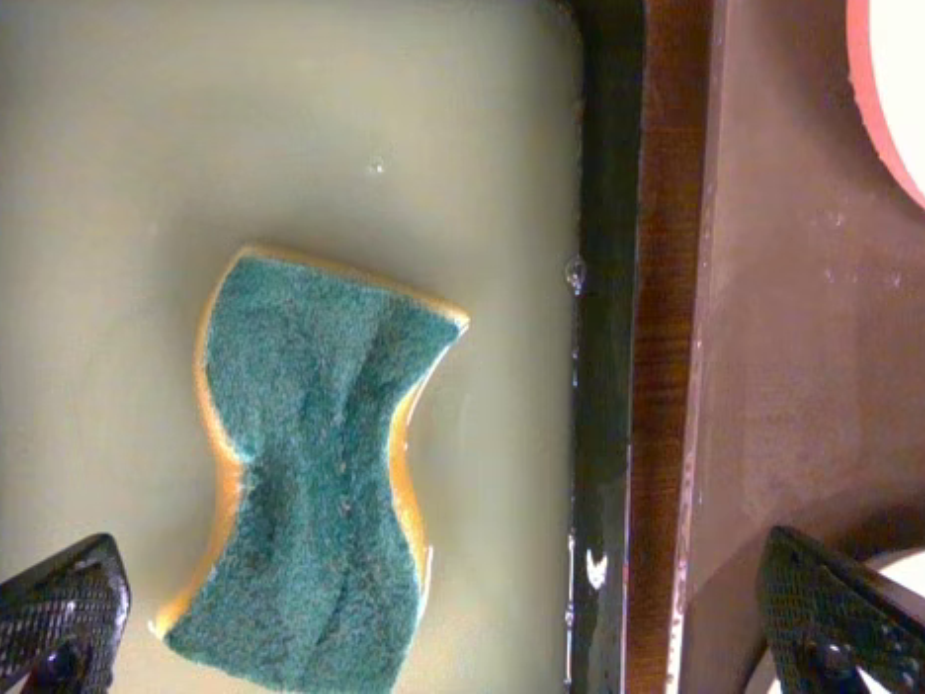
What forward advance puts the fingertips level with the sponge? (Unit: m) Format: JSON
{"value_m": 0.087}
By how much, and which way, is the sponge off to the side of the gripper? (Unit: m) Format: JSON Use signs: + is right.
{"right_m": -0.034}
